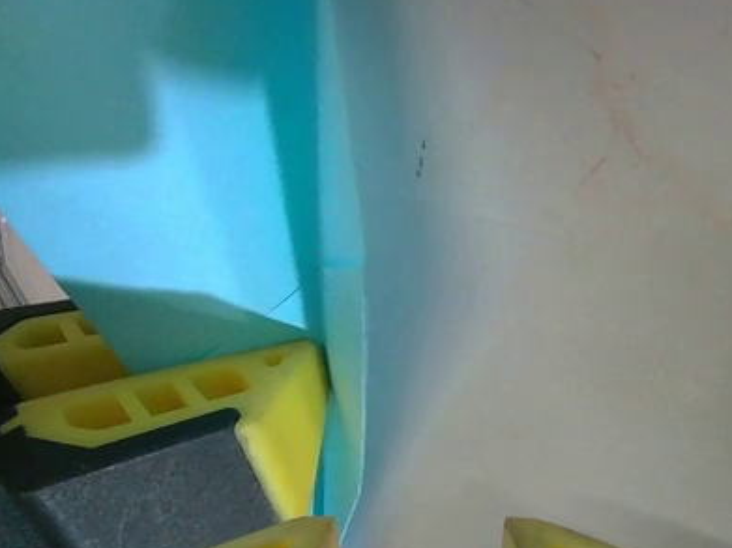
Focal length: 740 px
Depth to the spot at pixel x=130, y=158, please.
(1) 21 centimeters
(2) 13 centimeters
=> (2) 13 centimeters
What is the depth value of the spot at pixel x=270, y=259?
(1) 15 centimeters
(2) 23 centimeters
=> (1) 15 centimeters
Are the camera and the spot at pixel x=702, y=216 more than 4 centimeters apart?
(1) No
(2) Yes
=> (2) Yes
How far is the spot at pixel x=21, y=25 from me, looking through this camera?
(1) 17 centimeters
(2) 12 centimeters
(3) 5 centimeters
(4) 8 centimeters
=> (2) 12 centimeters
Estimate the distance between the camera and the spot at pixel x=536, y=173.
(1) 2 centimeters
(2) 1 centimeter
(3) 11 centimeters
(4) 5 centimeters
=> (3) 11 centimeters
